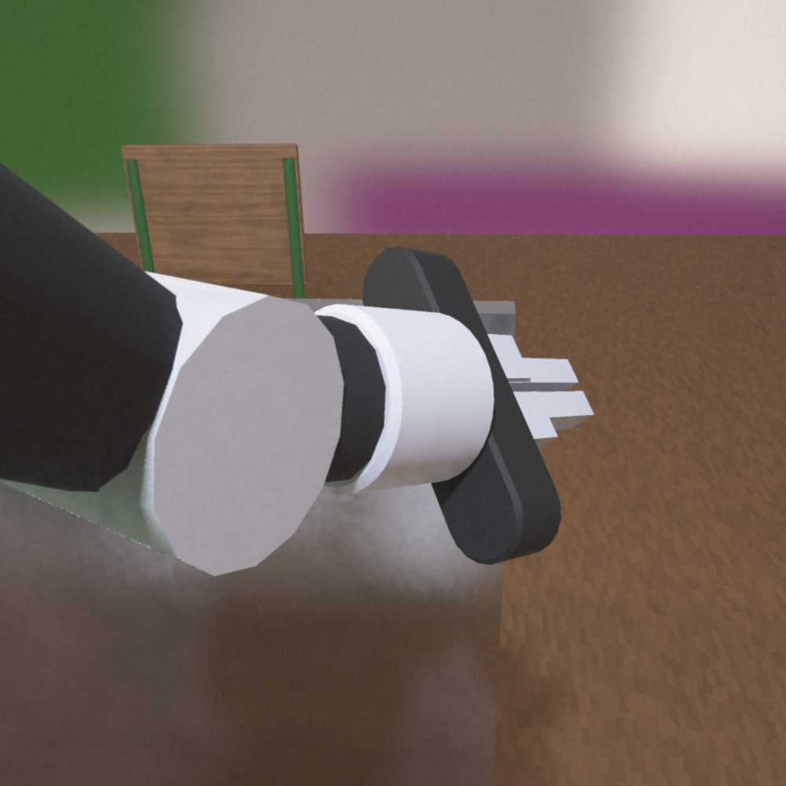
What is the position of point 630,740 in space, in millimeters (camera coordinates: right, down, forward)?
(401, 586, 1308)

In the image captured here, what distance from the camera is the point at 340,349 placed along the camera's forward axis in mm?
259

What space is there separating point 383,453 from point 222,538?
0.073 metres

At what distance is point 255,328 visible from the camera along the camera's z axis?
207 millimetres

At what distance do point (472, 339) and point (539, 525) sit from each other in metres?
0.078

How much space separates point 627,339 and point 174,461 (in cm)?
288.8

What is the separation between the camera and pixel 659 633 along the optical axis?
1533 millimetres

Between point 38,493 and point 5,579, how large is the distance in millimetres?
344

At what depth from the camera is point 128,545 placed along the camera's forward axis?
0.492 meters

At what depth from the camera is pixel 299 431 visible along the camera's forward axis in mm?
234

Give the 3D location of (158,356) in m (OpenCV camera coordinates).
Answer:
(-0.055, -0.009, 0.180)

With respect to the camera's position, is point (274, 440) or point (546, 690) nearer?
point (274, 440)

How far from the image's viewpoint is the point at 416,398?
0.270 m

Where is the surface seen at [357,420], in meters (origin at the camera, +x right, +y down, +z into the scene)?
(-0.012, 0.009, 0.259)

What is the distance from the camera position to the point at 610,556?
1.755m

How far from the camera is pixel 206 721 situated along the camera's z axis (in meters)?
0.556

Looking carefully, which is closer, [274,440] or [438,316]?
[274,440]

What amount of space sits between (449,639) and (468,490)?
219 mm

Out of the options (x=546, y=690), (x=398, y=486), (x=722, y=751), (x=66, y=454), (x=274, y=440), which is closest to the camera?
(x=66, y=454)

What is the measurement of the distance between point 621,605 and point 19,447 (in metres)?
1.610

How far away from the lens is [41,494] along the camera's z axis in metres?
0.224

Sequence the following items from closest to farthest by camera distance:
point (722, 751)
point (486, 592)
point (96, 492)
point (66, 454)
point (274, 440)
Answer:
point (66, 454), point (96, 492), point (274, 440), point (486, 592), point (722, 751)
